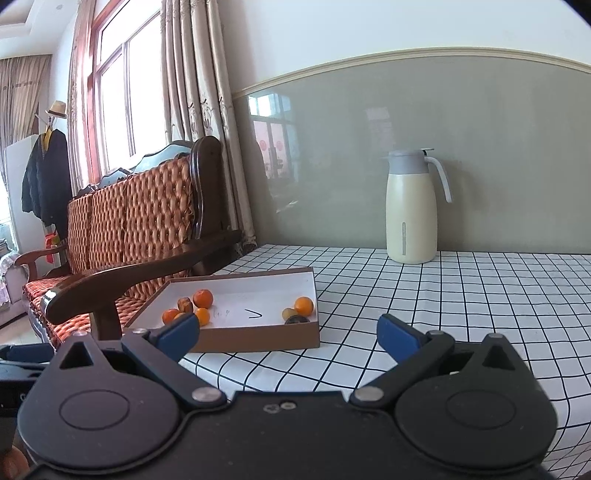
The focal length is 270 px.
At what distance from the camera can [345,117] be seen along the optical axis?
722 millimetres

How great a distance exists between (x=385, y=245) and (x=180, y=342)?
748 millimetres

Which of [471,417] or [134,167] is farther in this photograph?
[134,167]

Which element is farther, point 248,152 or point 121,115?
point 121,115

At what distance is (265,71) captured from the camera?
812 mm

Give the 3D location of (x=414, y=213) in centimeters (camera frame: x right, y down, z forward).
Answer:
(28.7, -8.6, 58.5)

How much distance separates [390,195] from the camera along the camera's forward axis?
0.624 m

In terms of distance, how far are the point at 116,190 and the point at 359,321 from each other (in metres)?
1.244

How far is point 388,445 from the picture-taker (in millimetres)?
40

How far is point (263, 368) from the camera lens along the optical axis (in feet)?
1.173

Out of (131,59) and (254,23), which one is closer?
(254,23)

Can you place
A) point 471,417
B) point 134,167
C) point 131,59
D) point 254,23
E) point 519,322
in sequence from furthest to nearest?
point 131,59 → point 134,167 → point 254,23 → point 519,322 → point 471,417

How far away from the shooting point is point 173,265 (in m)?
0.686

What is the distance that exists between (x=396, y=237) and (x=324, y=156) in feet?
1.101

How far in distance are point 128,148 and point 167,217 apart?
3.000ft

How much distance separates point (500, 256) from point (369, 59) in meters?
0.652

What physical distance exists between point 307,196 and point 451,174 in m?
0.441

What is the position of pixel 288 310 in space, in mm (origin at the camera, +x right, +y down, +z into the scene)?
(-2, 100, 454)

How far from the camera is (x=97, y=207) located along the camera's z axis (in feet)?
4.129

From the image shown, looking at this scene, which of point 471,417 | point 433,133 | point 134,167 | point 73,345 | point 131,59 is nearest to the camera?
point 471,417

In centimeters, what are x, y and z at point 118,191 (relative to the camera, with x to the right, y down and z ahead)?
(-81.6, -28.3, 110.9)

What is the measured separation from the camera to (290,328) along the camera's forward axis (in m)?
0.378

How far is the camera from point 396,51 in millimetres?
584
